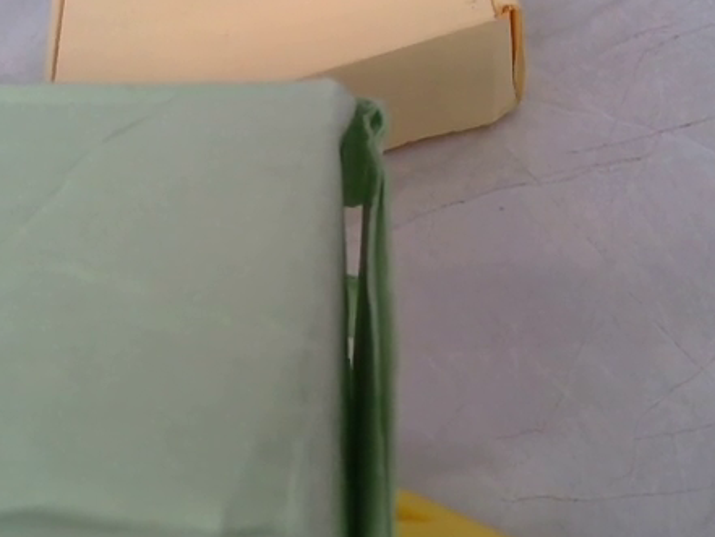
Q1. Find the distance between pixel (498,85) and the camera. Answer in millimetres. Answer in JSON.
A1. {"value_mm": 189}

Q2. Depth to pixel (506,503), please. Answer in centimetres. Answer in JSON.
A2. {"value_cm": 16.2}

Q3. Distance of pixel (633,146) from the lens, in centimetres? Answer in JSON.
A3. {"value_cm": 19.0}

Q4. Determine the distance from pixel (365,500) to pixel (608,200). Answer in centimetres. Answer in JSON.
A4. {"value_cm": 14.0}

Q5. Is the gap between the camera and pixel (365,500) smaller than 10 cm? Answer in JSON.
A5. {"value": true}

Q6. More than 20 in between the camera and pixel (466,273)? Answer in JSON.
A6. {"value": false}

